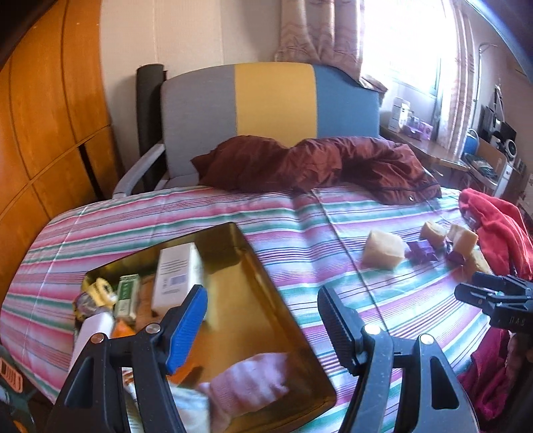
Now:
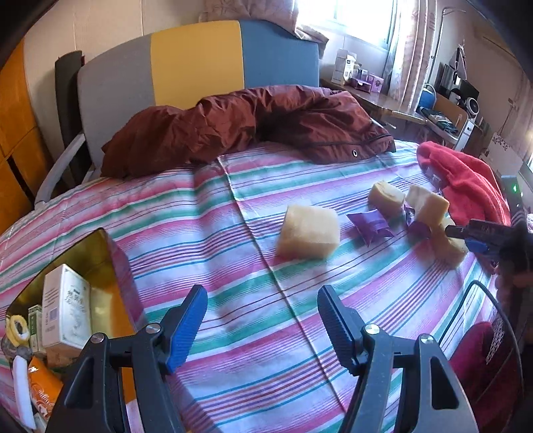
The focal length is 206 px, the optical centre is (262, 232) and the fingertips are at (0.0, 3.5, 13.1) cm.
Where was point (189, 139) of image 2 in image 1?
[298, 171]
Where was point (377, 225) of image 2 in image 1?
[427, 250]
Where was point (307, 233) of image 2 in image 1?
[384, 249]
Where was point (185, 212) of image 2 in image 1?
[292, 226]
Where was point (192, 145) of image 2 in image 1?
[298, 176]
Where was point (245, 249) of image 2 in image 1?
[341, 256]
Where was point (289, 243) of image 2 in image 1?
[373, 254]
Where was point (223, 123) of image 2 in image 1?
[321, 163]
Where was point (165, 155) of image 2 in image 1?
[276, 179]
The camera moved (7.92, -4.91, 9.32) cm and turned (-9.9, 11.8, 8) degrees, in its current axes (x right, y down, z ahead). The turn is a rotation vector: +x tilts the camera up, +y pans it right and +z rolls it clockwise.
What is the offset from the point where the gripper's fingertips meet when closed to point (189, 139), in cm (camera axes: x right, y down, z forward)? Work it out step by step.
In image 1: (298, 171)
Lens distortion: too large to triangulate
Depth ≈ 27.2 cm
Right of the camera ≈ -10.9 cm
Down from the camera ≈ -14.0 cm
Offset = (right, down, depth) - fingertips = (-10.9, -14.0, 27.2) - (0.0, 3.5, 13.1) = (-10.9, -17.5, 14.1) cm
If I closed now, would that point be between the fingertips? no
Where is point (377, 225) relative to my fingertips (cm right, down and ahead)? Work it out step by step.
In image 1: (427, 250)
Lens distortion: large, but it has little effect on this depth
Corrected for the turn = (427, 250) rotated by (9.9, -11.8, -8) degrees = (366, 197)
Parallax in y = 197 - 225 = -28 px
Pixels from centre = 197 - 232 = -35 px
Depth = (focal length · move down - pixels from centre · move ahead) / parallax = (206 · (-4.91) - (-35) · 9.32) / (-28) = (-1011.46 - (-326.2)) / (-28) = -685.26 / (-28) = 24.5 cm
Right of the camera ≈ 15.6 cm
Down from the camera ≈ -0.9 cm
Offset = (right, down, depth) - fingertips = (15.6, -0.9, 24.5) - (0.0, 3.5, 13.1) = (15.6, -4.4, 11.4) cm
If I closed now, would that point be between the fingertips? no
